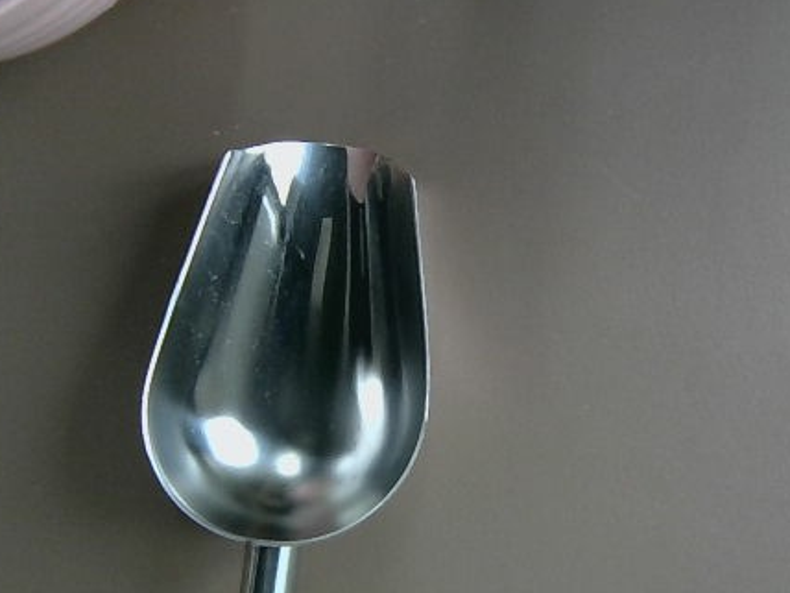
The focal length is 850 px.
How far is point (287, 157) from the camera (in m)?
0.320
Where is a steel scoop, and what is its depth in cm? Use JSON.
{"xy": [292, 361], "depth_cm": 31.3}
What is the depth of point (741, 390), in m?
0.339
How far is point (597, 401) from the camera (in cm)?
33.8
